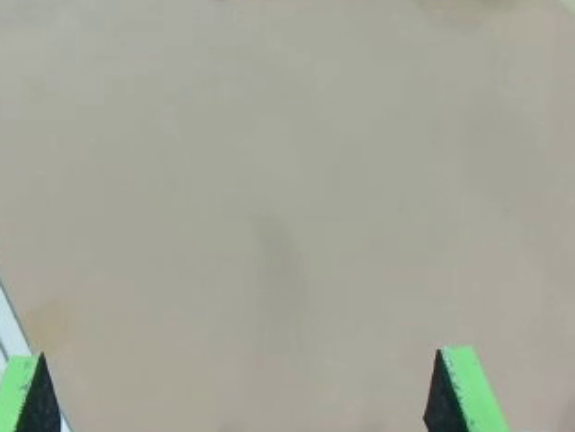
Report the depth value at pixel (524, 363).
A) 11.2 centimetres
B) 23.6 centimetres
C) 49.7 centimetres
C) 49.7 centimetres
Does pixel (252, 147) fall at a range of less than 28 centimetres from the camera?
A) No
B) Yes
A) No
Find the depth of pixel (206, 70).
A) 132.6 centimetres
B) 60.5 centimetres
B) 60.5 centimetres
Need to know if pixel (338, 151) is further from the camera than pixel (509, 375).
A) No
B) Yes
B) Yes
